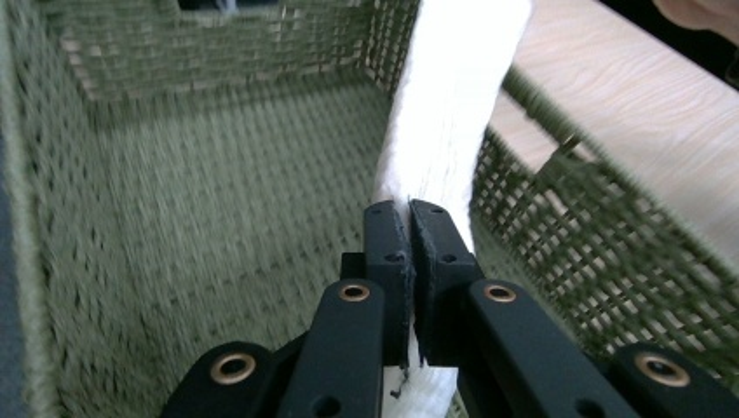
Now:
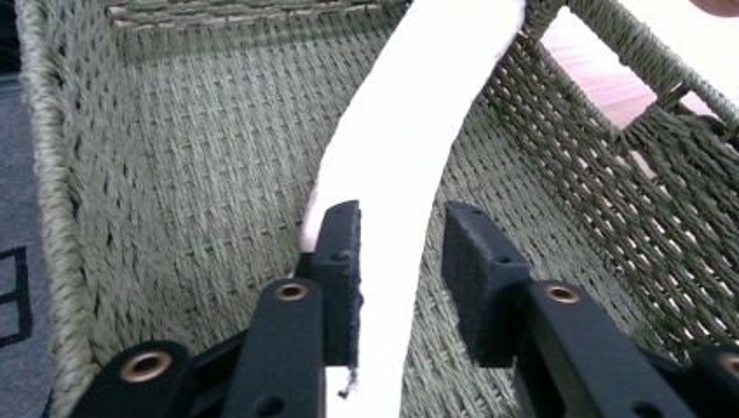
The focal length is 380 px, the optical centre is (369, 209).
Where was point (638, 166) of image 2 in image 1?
[552, 204]
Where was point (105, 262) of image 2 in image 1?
[72, 320]
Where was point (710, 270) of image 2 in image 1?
[618, 291]
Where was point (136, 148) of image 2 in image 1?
[105, 211]
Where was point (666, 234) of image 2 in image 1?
[583, 261]
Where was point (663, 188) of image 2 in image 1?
[573, 222]
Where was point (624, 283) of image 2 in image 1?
[557, 306]
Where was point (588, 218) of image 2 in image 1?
[522, 250]
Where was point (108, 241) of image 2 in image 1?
[76, 301]
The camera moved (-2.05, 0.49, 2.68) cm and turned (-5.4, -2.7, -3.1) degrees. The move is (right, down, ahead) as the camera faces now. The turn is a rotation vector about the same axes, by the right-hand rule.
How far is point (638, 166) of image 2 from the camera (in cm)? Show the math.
In image 1: (552, 204)
Lens distortion: small
Without the rotation = (552, 204) rotated by (5.4, 2.7, 3.1) degrees = (576, 178)
Disparity in x = 576 − 638 = -62 px
Pixels from centre = 576 − 369 = 207 px
Depth = (focal length × move right − pixels from centre × move ahead) / disparity = (380 × (-2.05) − 207 × 2.68) / (-62) = (-779 − 554.76) / (-62) = -1333.76 / (-62) = 21.5 cm
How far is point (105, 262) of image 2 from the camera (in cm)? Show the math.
In image 1: (72, 320)
Lens distortion: small
Without the rotation = (72, 320) rotated by (5.4, 2.7, 3.1) degrees = (101, 264)
Disparity in x = 101 − 105 = -4 px, too small to triangulate
Estimated depth ≈ 11.8 cm
